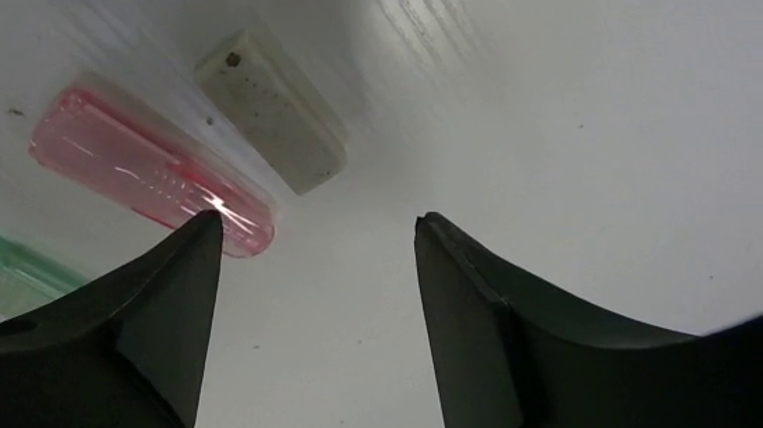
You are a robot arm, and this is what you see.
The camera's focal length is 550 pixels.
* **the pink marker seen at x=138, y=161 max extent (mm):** 81
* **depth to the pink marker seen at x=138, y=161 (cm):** 17.3
